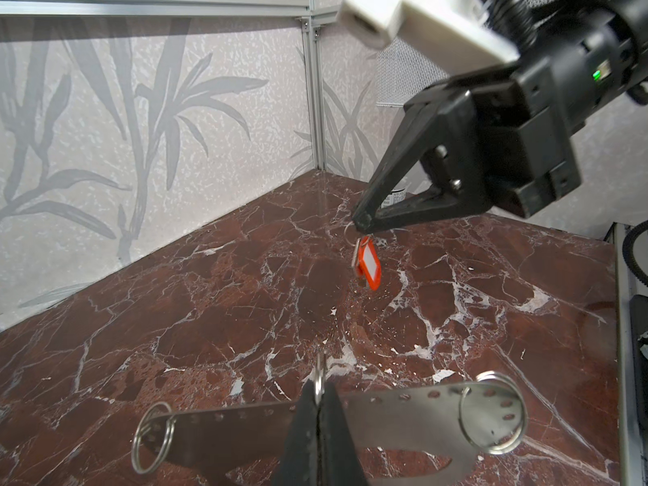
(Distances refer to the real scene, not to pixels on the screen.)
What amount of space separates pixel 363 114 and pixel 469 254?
47.4 centimetres

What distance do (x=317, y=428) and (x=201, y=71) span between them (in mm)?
684

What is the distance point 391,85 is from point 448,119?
55.9cm

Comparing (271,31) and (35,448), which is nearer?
(35,448)

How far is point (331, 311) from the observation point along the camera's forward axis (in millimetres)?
406

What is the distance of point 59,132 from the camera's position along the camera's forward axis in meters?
0.437

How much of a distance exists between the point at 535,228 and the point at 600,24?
494 mm

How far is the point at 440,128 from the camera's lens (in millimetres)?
147

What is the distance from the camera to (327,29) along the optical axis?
0.716 metres

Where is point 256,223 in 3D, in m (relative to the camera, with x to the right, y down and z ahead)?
(-0.156, -0.042, 0.623)

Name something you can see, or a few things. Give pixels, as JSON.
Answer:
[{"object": "keyring", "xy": [368, 264]}, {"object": "wire ring", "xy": [493, 416]}]

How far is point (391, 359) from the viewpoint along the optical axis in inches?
13.43

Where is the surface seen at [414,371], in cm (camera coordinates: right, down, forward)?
(10.8, 14.3, 32.8)

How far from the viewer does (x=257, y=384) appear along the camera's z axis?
32.7 centimetres

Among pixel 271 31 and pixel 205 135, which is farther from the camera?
pixel 271 31

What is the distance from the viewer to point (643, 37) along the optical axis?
0.135m

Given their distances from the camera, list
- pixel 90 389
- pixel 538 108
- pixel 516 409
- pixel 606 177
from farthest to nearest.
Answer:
pixel 606 177
pixel 90 389
pixel 538 108
pixel 516 409

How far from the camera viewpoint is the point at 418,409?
96mm
